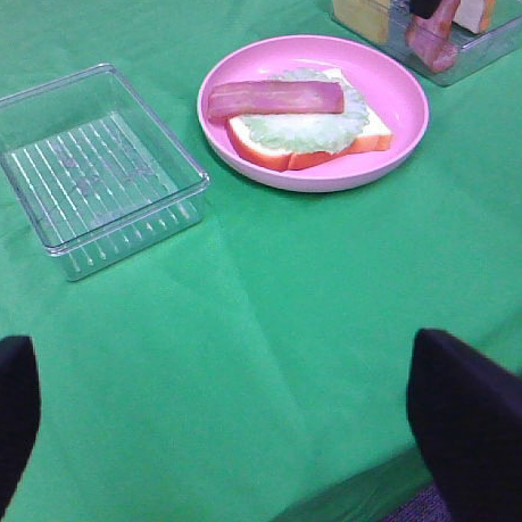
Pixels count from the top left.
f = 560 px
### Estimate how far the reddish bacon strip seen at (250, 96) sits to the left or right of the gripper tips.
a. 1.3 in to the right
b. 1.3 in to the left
a.

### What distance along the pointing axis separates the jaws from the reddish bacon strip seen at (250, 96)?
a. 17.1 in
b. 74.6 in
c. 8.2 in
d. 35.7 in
a.

